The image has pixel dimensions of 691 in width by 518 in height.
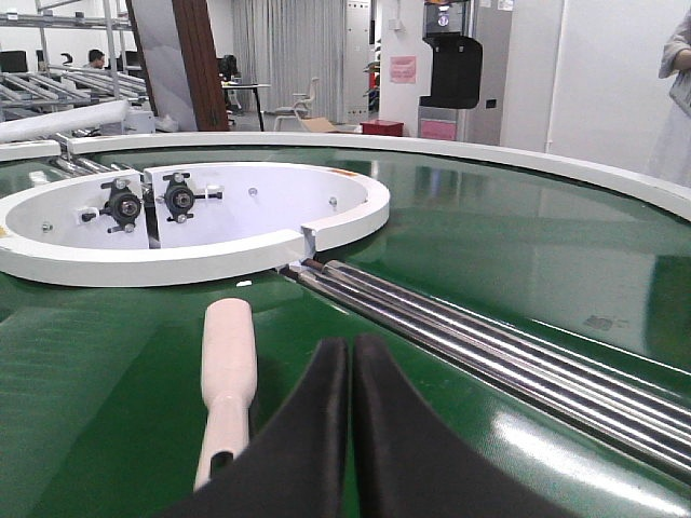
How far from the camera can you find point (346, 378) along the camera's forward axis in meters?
0.100

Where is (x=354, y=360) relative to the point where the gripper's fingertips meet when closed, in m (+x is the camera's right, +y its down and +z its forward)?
(0.001, -0.006, -0.013)

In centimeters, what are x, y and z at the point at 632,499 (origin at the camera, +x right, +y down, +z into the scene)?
(17.2, 15.6, 32.8)

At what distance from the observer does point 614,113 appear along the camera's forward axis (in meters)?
3.198

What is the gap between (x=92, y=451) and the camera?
0.368m

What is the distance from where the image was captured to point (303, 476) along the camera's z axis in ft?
0.220

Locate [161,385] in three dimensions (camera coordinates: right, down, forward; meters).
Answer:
(-0.154, 0.119, 0.443)

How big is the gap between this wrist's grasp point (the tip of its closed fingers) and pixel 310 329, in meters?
0.423

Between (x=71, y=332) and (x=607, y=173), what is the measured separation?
1049 millimetres

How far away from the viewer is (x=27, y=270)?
2.056 ft

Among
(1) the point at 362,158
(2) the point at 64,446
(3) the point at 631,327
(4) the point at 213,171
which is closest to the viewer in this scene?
(2) the point at 64,446

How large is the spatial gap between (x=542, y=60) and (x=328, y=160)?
95.95 inches

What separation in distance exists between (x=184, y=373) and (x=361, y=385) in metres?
0.398

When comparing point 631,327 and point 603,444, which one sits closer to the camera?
point 603,444

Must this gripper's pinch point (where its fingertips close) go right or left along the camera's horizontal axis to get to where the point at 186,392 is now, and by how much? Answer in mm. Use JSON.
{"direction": "left", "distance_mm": 131}

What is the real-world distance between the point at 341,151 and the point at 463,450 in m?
1.598

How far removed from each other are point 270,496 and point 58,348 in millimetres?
510

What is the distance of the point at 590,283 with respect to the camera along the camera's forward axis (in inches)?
25.69

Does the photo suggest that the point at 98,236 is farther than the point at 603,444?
Yes

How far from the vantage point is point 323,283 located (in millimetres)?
652

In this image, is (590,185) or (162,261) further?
(590,185)

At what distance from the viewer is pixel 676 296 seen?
615mm

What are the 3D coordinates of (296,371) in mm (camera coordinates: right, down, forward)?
(-45, 113, 466)

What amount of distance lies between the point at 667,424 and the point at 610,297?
0.781 feet

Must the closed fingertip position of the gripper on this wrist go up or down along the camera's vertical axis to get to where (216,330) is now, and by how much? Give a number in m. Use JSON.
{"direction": "down", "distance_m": 0.039}

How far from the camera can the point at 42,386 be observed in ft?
1.445

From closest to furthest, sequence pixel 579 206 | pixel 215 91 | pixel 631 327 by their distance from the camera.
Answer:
1. pixel 631 327
2. pixel 579 206
3. pixel 215 91
